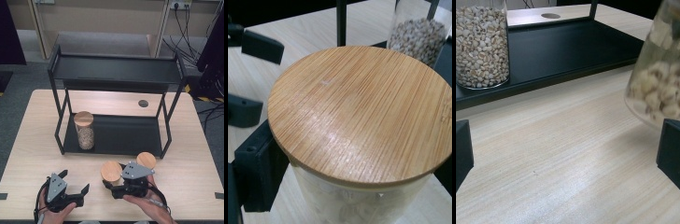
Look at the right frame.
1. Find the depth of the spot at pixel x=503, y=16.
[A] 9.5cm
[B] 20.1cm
B
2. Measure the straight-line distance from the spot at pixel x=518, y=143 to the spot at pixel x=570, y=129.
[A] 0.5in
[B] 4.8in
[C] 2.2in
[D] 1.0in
C
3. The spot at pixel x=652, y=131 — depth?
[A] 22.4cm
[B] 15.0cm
A
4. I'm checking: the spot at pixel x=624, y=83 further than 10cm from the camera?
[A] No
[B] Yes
B
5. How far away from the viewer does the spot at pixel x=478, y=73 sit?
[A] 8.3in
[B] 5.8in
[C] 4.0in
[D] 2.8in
A
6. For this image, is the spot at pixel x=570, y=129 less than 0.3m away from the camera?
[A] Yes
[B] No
A
